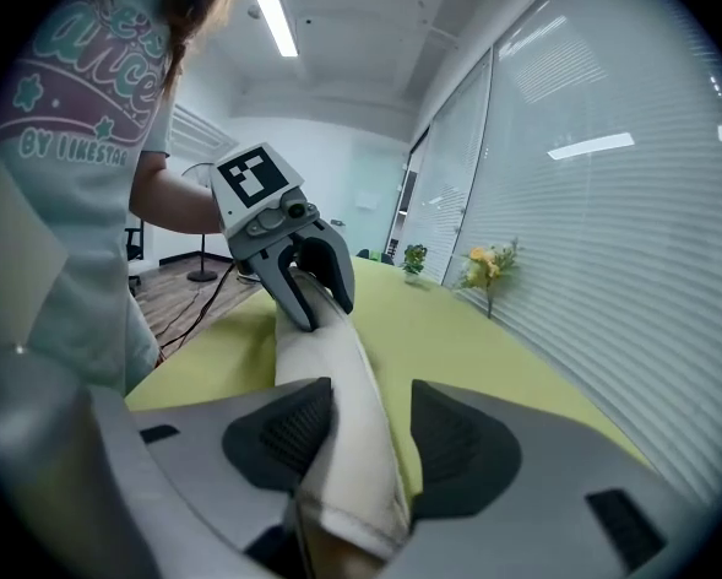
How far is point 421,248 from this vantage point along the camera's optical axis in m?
0.760

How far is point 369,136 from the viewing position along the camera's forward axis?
2.247 m

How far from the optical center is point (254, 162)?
0.151 metres

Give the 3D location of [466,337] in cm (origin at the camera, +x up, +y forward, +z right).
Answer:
(-9.5, 32.3, 20.4)

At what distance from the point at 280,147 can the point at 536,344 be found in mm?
3395

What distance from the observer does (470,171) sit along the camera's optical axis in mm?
717

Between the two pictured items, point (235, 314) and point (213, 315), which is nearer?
point (235, 314)

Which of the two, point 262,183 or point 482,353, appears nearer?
point 262,183

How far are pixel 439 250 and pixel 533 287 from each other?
58.8 cm

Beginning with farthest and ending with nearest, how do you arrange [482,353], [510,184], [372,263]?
[372,263], [510,184], [482,353]

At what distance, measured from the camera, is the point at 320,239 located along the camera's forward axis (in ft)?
0.677

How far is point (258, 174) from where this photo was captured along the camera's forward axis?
0.154 m

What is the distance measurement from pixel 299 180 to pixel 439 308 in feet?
1.405

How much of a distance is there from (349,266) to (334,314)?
0.201ft

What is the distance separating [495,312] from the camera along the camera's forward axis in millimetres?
484

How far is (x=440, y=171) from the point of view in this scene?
3.586 feet

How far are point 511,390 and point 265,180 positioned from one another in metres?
0.385

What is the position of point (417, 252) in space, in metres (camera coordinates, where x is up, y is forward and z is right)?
(0.160, 0.758, 0.239)

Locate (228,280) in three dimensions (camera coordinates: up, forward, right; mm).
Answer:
(123, 2185, -1760)

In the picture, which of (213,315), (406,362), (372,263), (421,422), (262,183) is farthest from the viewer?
(213,315)

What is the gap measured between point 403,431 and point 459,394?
90 millimetres

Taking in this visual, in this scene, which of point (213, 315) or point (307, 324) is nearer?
point (307, 324)

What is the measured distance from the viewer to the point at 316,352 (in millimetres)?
150
